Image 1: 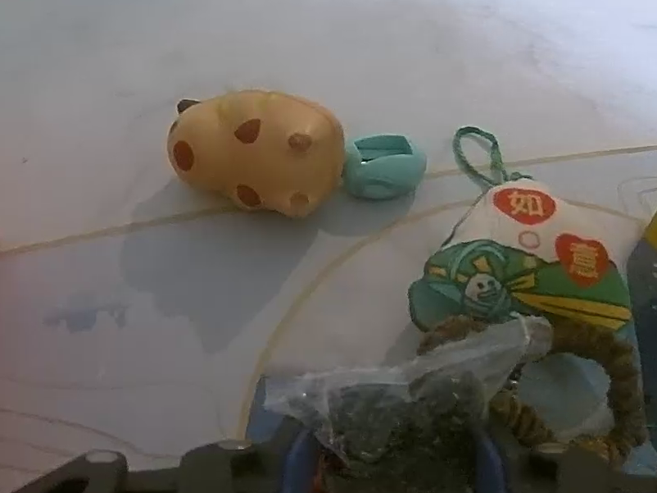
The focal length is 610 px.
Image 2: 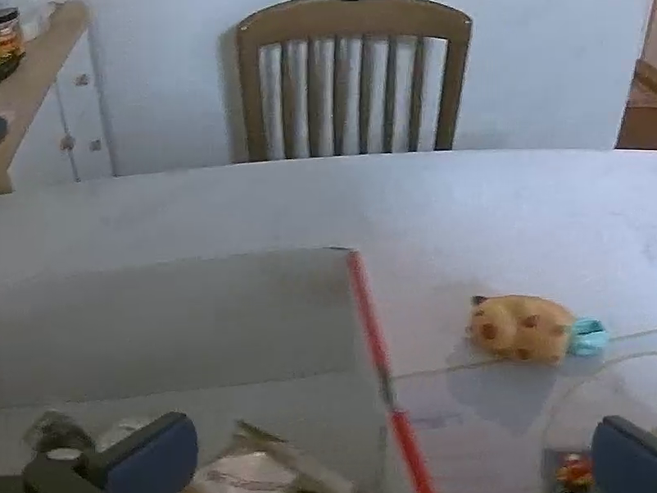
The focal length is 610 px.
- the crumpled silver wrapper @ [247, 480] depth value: 307 millimetres.
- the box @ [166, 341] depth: 374 millimetres.
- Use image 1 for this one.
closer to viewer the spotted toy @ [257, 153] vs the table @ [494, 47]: The spotted toy.
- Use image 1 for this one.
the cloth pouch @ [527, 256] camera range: 203 millimetres.
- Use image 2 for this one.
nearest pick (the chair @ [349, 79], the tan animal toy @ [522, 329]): The tan animal toy.
